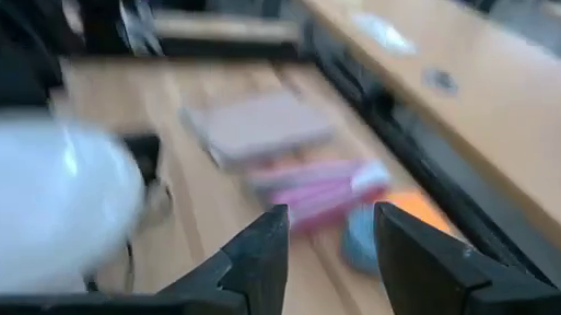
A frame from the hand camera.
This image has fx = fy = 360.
### Hey, which is nearer the camera, point column 462, row 114 or point column 184, row 162?
1) point column 184, row 162
2) point column 462, row 114
1) point column 184, row 162

### Distance from point column 161, row 81 to point column 415, row 137?
1) 78.4cm
2) 38.7cm
3) 27.1cm
4) 55.0cm
2) 38.7cm

### Compute the depth of point column 486, row 230 in camera coordinates.
1) 79.6cm
2) 40.1cm
3) 20.2cm
2) 40.1cm

### Estimate the distance between the camera and point column 415, row 137.
1) 53.0cm
2) 113.0cm
1) 53.0cm

### Of the two, point column 161, row 81 and point column 36, row 35, which one is farther back?
1) point column 161, row 81
2) point column 36, row 35
1) point column 161, row 81

### Give me the depth of point column 388, row 187.
1) 40.4cm
2) 73.5cm
1) 40.4cm

### Taking depth into account, what's the distance between point column 388, row 187 and point column 486, row 230?
1) 17.8cm
2) 35.0cm
3) 12.7cm
4) 25.0cm
3) 12.7cm

